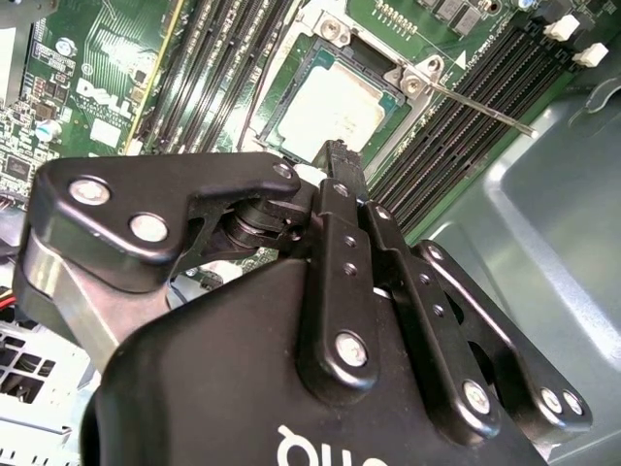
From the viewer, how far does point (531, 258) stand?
16.9 cm

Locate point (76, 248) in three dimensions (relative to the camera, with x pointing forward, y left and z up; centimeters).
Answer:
(6.9, 4.2, -0.3)

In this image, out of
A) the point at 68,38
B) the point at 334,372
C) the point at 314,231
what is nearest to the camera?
the point at 334,372

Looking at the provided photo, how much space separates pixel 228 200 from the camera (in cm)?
10.0

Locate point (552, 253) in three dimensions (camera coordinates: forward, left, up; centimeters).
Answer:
(16.3, -10.5, -1.0)

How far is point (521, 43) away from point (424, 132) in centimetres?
5.7

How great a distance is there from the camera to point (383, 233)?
0.398ft

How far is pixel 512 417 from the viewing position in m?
0.09

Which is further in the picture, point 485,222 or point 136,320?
point 485,222

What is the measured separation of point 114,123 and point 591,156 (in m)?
0.23

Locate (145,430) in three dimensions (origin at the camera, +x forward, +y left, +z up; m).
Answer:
(0.049, 0.021, -0.026)

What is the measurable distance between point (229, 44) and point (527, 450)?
181 millimetres

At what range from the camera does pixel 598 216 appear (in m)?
0.15

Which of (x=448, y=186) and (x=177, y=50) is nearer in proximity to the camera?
(x=177, y=50)

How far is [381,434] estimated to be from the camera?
0.211 ft

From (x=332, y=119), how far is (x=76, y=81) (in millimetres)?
126

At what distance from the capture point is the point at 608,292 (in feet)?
0.45

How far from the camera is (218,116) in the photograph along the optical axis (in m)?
0.19

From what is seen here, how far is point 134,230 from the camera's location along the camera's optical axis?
2.76 inches

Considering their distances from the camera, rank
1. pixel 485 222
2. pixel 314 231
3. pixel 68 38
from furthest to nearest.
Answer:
pixel 485 222 → pixel 68 38 → pixel 314 231

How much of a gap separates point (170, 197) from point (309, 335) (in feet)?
0.14

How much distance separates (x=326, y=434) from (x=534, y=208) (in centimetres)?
16.8
